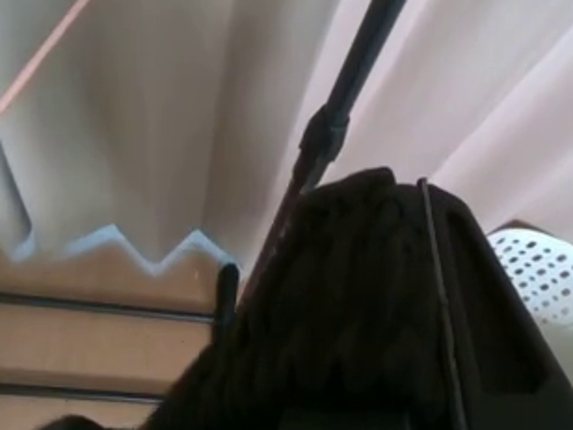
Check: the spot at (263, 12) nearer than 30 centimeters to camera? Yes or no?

no

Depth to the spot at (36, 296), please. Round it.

approx. 117 centimeters

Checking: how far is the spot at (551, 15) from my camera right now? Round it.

approx. 61 centimeters

